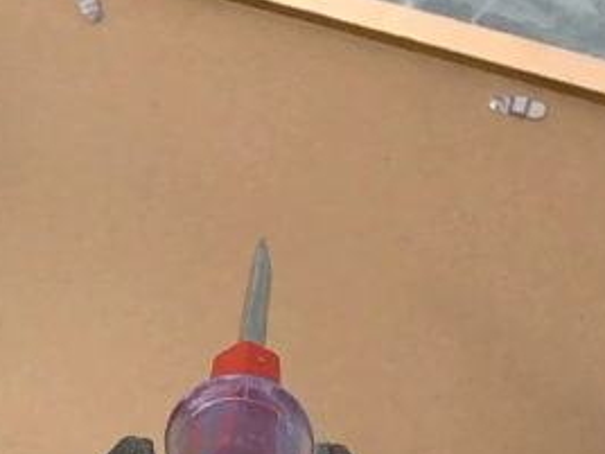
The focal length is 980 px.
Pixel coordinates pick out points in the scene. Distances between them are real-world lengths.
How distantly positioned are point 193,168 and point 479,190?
115mm

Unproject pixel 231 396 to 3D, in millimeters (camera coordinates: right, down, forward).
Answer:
(-11, 26, 151)

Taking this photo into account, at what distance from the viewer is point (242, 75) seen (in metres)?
0.420

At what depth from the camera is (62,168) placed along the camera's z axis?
15.98 inches

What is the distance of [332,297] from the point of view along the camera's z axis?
0.378 metres

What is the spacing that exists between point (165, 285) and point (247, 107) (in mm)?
84

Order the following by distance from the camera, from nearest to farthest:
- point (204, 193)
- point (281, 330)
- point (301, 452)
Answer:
point (301, 452)
point (281, 330)
point (204, 193)

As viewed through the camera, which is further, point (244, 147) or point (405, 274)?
point (244, 147)

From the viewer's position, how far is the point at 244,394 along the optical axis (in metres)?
0.151

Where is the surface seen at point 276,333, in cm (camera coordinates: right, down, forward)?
(-1.0, 4.1, 37.3)

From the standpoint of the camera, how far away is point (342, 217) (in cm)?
39.1

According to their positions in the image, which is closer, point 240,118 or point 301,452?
point 301,452

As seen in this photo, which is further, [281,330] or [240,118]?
[240,118]

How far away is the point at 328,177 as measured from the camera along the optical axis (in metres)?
0.399

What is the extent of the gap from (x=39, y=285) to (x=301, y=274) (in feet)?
0.341

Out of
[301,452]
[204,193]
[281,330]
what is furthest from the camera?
[204,193]

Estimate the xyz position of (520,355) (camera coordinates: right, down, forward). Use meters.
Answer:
(0.081, 0.048, 0.365)

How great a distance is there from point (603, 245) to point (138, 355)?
18.4 centimetres

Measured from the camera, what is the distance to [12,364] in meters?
0.372

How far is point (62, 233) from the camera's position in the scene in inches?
15.51

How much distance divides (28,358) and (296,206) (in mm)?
121

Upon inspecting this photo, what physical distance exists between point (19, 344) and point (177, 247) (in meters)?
0.072

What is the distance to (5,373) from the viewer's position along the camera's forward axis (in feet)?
1.217
